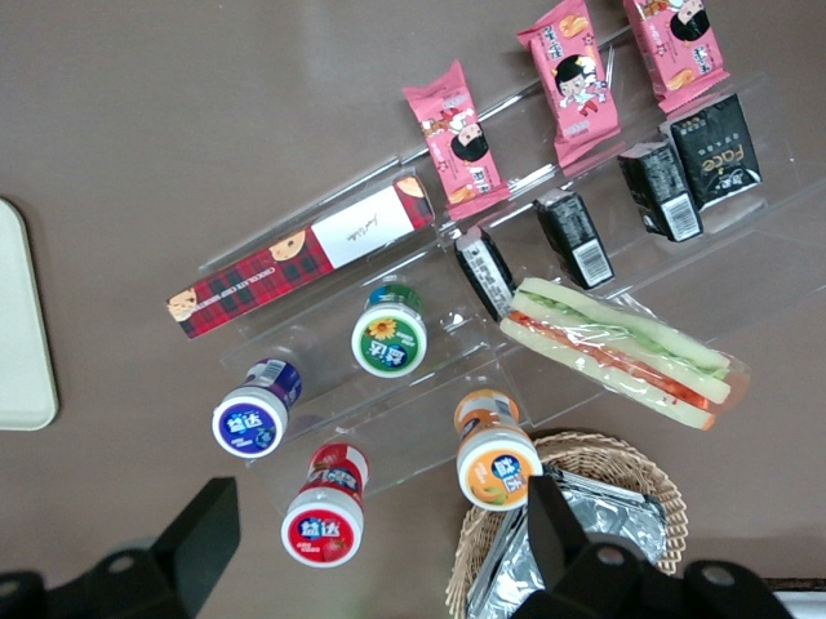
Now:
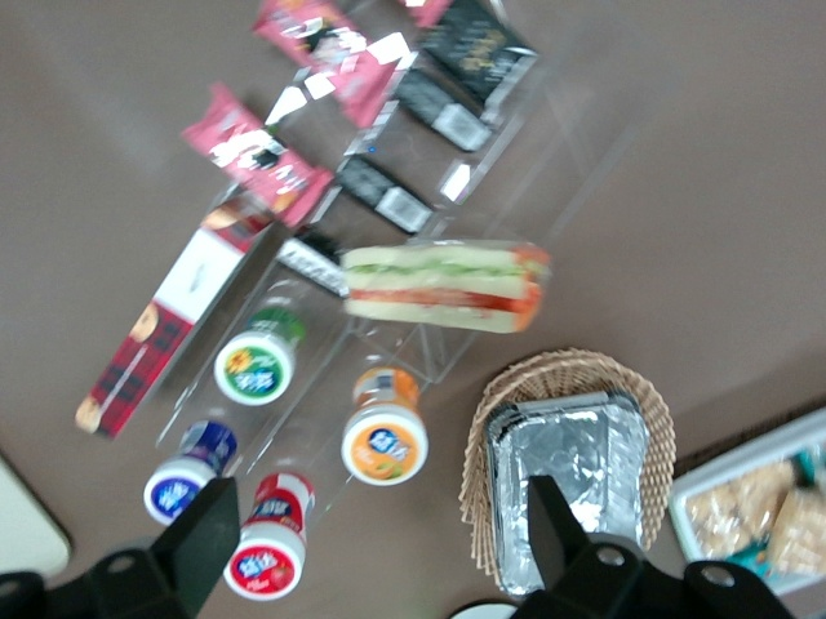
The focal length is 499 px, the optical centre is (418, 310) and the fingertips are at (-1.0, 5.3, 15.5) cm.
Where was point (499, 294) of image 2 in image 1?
[693, 388]
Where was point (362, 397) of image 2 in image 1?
[483, 414]
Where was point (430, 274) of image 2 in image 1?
[621, 338]
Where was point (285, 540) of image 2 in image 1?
[356, 517]
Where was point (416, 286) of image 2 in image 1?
[598, 342]
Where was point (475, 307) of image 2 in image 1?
[659, 388]
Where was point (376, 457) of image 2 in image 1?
[490, 479]
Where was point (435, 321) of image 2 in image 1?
[602, 380]
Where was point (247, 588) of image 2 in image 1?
[295, 547]
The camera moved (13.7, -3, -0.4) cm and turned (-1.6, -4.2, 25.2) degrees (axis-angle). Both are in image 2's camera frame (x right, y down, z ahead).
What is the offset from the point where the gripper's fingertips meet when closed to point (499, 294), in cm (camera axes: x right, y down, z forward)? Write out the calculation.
In image 1: (693, 388)
Lens distortion: small
Corrected for the turn = (693, 388) rotated by (1.6, 4.2, -25.2) degrees = (746, 239)
Shift in x = 746 - 499 = 247 px
Pixels from centre = 746 - 418 = 328 px
Depth = (focal length * move right - pixels from centre * move ahead) / shift = (499 * 13.7 - 328 * (-0.4)) / 247 = (6836.3 - (-131.2)) / 247 = 6967.5 / 247 = 28.2 cm
Right of the camera = (x - centre x) * depth / focal length = (499 - 418) * 28.2 / 499 = 4.6 cm
Down from the camera = (y - centre y) * depth / focal length = (294 - 310) * 28.2 / 499 = -0.9 cm
Offset = (right, down, depth) - fingertips = (4.6, -0.9, 28.2) - (-1.0, 5.3, 15.5) = (5.6, -6.2, 12.7) cm
Would closing now pinch that exact spot? no
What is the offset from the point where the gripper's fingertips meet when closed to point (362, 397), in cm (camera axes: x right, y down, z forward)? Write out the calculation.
In image 1: (483, 414)
Lens distortion: small
Corrected for the turn = (483, 414) rotated by (1.6, 4.2, -25.2) degrees = (555, 356)
Shift in x = 555 - 362 = 193 px
Pixels from centre = 555 - 418 = 137 px
Depth = (focal length * move right - pixels from centre * move ahead) / shift = (499 * 13.7 - 137 * (-0.4)) / 193 = (6836.3 - (-54.8)) / 193 = 6891.1 / 193 = 35.7 cm
Right of the camera = (x - centre x) * depth / focal length = (362 - 418) * 35.7 / 499 = -4.0 cm
Down from the camera = (y - centre y) * depth / focal length = (397 - 310) * 35.7 / 499 = 6.2 cm
Offset = (right, down, depth) - fingertips = (-4.0, 6.2, 35.7) - (-1.0, 5.3, 15.5) = (-3.0, 0.9, 20.2) cm
Would closing now pinch that exact spot? no
